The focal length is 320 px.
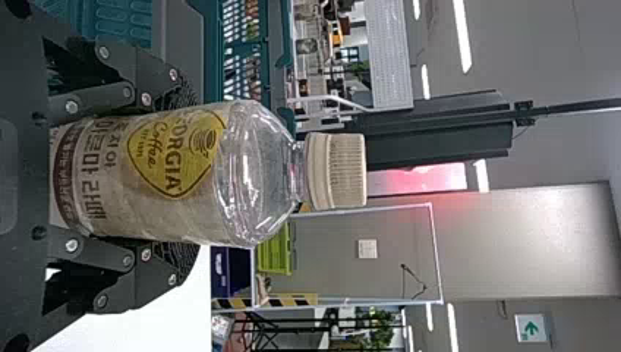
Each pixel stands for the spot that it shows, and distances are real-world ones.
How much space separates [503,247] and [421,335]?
7.969ft

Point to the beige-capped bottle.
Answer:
(257, 172)

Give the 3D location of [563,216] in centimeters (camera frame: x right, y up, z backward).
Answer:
(158.2, -26.6, -201.0)

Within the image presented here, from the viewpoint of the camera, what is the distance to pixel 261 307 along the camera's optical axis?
2039mm

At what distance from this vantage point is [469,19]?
13.670ft

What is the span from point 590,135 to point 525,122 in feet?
3.842

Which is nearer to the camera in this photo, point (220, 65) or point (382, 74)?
point (220, 65)

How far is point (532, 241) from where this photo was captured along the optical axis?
2.015 m

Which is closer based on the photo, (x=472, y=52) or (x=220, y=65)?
(x=220, y=65)

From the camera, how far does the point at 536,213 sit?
2036mm

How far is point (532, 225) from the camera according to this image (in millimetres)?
2028

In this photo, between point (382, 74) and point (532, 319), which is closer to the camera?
point (382, 74)

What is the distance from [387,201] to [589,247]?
1259 millimetres

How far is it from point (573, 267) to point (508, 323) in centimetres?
128.2

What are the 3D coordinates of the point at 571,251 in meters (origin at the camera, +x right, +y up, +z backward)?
(1.607, -0.481, -1.973)

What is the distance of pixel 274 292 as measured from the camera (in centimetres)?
223.9

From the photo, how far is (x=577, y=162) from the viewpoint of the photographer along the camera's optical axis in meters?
2.251

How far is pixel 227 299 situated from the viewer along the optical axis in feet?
7.309
